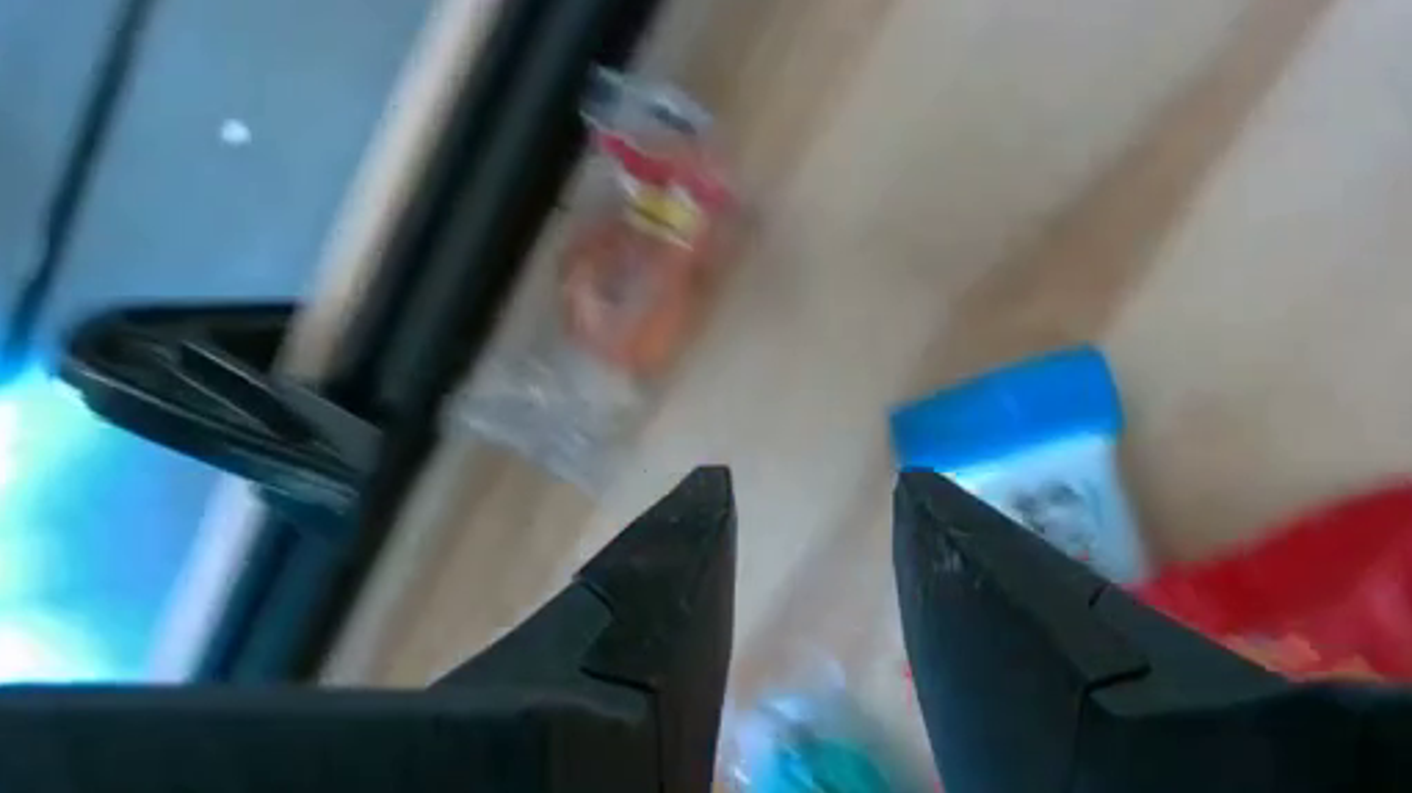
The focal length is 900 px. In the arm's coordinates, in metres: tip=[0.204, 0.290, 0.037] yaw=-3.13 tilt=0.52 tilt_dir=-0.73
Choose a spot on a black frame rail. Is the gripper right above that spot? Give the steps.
Black frame rail: at (487, 158)
Spot straight below the gripper: (909, 469)
Error right in the picture: about -0.070 m
Error up in the picture: about 0.055 m
Picture right, in the arm's axes = (cos(yaw), sin(yaw)) = (cos(-3.13), sin(-3.13)) = (-1.000, -0.012)
Picture up, in the arm's axes = (-sin(yaw), cos(yaw)) = (0.012, -1.000)
Move = error right * picture right + error up * picture up = -0.070 * (-1.000, -0.012) + 0.055 * (0.012, -1.000) = (0.071, -0.054) m
Goal = tip + move = (0.204, 0.290) + (0.071, -0.054) = (0.275, 0.236) m
Distance to move = sqrt(0.071^2 + (-0.054)^2) = 0.089 m
Lined up (within 0.02 m)? 0.089 >= 0.02, so no
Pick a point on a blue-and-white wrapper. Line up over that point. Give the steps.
Blue-and-white wrapper: at (1026, 448)
Spot straight below the gripper: (909, 469)
Error right in the picture: about 0.020 m
Error up in the picture: about 0.005 m
Picture right, in the arm's axes = (cos(yaw), sin(yaw)) = (cos(-3.13), sin(-3.13)) = (-1.000, -0.012)
Picture up, in the arm's axes = (-sin(yaw), cos(yaw)) = (0.012, -1.000)
Move = error right * picture right + error up * picture up = 0.020 * (-1.000, -0.012) + 0.005 * (0.012, -1.000) = (-0.020, -0.005) m
Goal = tip + move = (0.204, 0.290) + (-0.020, -0.005) = (0.184, 0.285) m
Distance to move = sqrt((-0.020)^2 + (-0.005)^2) = 0.021 m
Lined up already (within 0.02 m)? 0.021 >= 0.02, so no
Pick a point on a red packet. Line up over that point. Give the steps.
Red packet: at (1330, 587)
Spot straight below the gripper: (909, 469)
Error right in the picture: about 0.061 m
Error up in the picture: about -0.014 m
Picture right, in the arm's axes = (cos(yaw), sin(yaw)) = (cos(-3.13), sin(-3.13)) = (-1.000, -0.012)
Picture up, in the arm's axes = (-sin(yaw), cos(yaw)) = (0.012, -1.000)
Move = error right * picture right + error up * picture up = 0.061 * (-1.000, -0.012) + (-0.014) * (0.012, -1.000) = (-0.061, 0.013) m
Goal = tip + move = (0.204, 0.290) + (-0.061, 0.013) = (0.143, 0.303) m
Distance to move = sqrt((-0.061)^2 + 0.013^2) = 0.062 m
Lined up already (within 0.02 m)? 0.062 >= 0.02, so no
